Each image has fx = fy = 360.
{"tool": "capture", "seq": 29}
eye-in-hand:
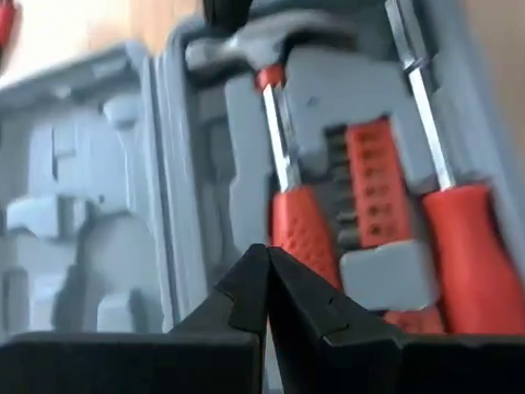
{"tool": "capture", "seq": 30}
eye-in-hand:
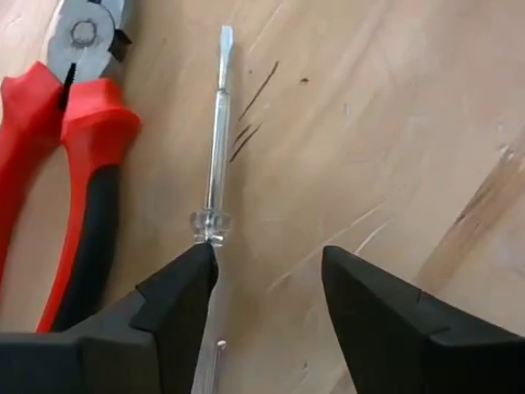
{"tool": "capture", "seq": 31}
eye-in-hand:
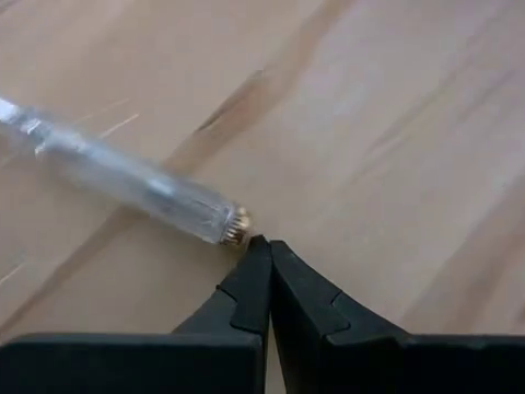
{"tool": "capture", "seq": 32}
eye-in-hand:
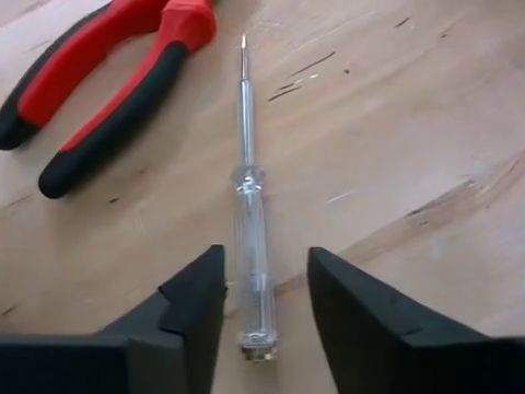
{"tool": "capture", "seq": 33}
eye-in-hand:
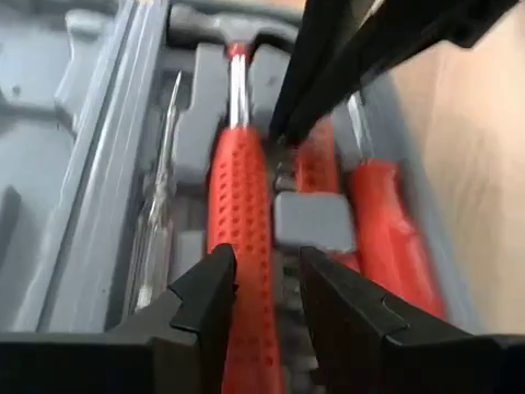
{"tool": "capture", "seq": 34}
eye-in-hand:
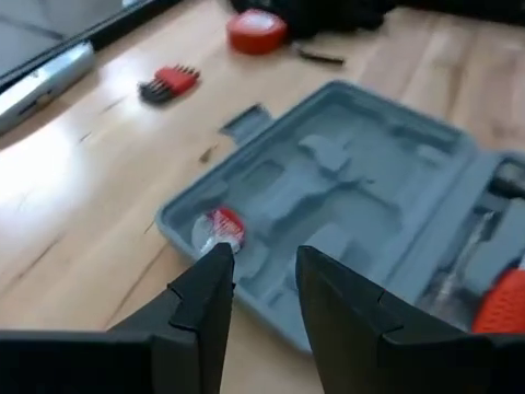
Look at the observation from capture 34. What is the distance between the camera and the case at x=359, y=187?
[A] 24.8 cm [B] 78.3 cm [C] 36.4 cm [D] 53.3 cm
A
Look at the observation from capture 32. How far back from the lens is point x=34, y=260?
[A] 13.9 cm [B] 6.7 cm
A
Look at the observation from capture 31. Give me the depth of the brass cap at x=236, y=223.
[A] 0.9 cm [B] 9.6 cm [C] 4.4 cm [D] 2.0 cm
B
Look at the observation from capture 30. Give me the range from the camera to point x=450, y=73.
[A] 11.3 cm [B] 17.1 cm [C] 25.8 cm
A
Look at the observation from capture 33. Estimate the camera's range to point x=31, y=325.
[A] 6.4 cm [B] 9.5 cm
B
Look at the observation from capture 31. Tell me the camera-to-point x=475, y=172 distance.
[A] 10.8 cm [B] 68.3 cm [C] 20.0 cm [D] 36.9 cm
A
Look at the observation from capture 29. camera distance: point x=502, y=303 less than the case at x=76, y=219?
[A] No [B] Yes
B
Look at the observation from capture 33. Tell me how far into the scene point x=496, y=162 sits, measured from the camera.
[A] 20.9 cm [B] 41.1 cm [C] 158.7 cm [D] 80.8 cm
A
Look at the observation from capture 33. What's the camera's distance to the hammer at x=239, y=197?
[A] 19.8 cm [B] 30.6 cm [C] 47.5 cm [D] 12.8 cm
D
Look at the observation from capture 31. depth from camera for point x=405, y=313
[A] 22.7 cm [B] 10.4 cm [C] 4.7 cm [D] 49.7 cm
B
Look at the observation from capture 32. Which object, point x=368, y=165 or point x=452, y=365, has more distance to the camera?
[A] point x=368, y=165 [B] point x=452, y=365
A
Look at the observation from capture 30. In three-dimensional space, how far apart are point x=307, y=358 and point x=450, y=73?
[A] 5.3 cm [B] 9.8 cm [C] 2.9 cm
B
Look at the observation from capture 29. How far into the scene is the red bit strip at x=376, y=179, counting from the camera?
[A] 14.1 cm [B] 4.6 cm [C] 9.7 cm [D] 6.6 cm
A
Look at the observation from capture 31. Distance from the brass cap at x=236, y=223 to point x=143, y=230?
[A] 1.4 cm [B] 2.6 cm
B
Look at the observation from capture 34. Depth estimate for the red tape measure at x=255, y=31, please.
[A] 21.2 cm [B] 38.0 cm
B
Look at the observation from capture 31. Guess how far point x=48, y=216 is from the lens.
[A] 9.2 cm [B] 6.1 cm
A
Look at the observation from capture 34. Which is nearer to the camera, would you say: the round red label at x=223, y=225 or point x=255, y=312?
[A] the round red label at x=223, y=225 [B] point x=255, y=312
B
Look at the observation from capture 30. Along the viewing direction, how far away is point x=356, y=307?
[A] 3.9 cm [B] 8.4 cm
B
